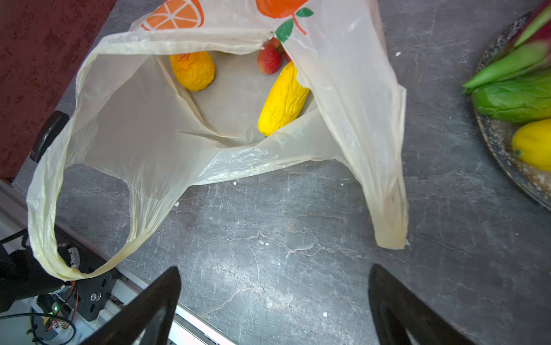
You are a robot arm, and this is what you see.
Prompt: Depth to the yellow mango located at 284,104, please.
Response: 26.1 cm

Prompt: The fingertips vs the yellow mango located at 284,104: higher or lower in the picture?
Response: lower

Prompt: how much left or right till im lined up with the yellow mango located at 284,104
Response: 1.4 cm right

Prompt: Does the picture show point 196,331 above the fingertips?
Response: no

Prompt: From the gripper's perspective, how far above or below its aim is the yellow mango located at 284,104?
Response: 4.3 cm up

